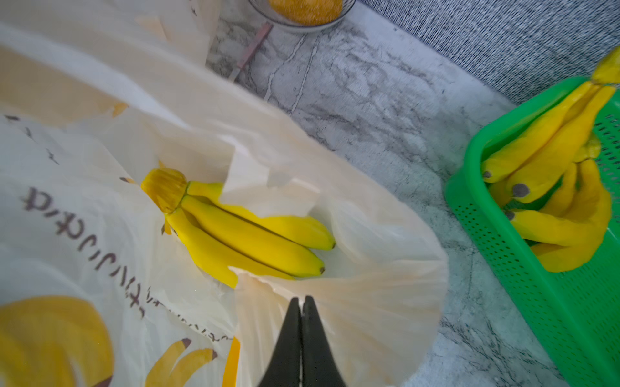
To line up with the gripper, the banana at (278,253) must be moved to the right in this image.
For the banana versus the bowl at (300,27) in the camera frame, the vertical direction is down.
Camera depth of the banana relative to the bowl at (300,27): closer.
